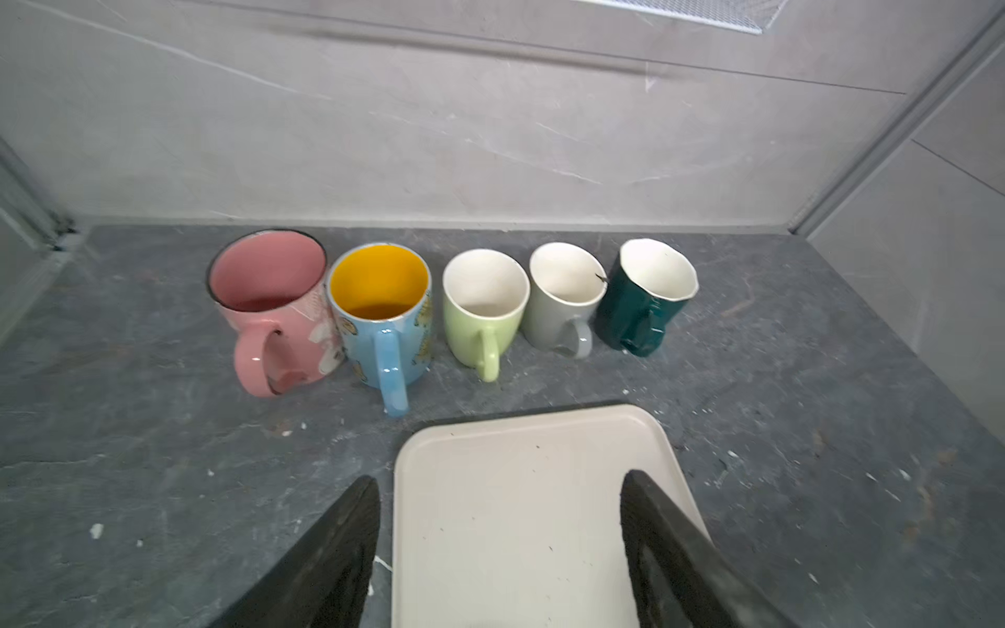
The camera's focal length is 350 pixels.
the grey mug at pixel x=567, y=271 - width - 6 centimeters
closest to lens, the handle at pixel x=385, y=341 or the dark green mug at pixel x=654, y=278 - The handle
